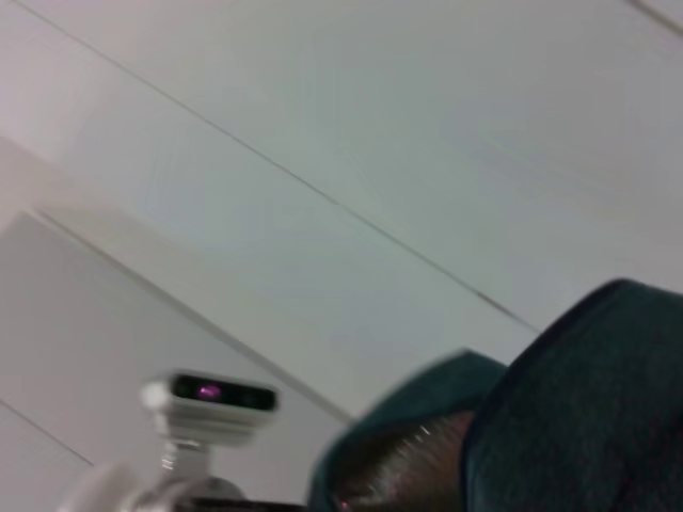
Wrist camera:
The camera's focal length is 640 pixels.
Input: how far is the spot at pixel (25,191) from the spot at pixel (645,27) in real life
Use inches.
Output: Approx. 53.8 inches
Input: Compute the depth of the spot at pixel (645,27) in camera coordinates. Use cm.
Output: Approx. 39.8 centimeters
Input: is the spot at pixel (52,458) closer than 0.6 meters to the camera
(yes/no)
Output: No
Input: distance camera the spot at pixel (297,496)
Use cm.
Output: Approx. 143.5 centimeters
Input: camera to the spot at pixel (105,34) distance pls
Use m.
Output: Approx. 0.694 meters
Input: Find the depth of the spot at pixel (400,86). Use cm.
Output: Approx. 53.6 centimeters
